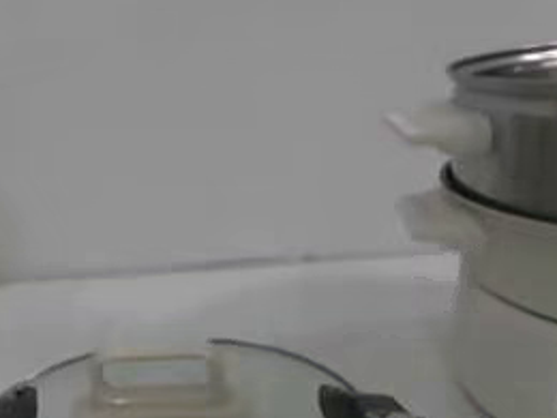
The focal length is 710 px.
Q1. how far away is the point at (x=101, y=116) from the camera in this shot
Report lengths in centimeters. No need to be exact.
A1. 74

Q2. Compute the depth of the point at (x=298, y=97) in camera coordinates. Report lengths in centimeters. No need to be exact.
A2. 75

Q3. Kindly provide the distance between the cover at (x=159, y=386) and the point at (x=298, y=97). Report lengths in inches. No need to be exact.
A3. 15

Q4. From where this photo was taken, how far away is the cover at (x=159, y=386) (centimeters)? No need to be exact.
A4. 46

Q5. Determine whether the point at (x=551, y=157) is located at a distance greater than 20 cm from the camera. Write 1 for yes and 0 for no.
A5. 1

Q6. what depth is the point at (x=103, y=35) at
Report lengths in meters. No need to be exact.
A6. 0.72

